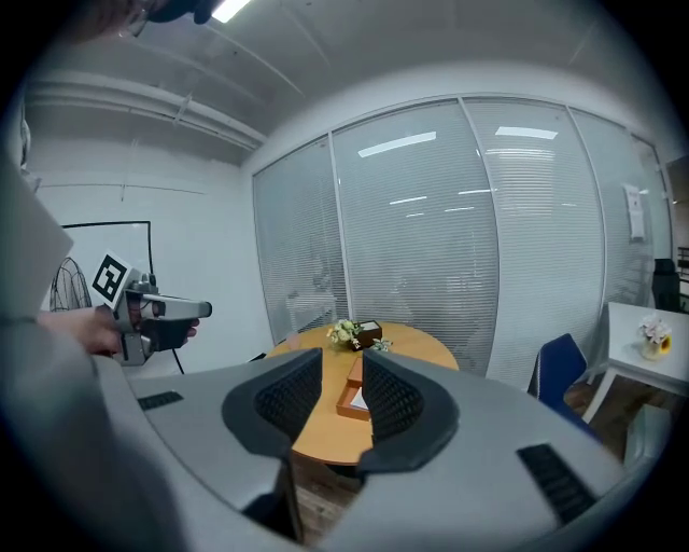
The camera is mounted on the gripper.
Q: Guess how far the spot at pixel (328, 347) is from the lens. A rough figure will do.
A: Approximately 90 cm
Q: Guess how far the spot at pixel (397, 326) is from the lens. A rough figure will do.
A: Approximately 107 cm
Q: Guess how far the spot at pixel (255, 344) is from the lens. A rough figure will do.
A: Approximately 176 cm
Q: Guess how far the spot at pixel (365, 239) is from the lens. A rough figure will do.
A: Approximately 119 cm
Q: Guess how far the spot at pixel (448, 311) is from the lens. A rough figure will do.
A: Approximately 100 cm
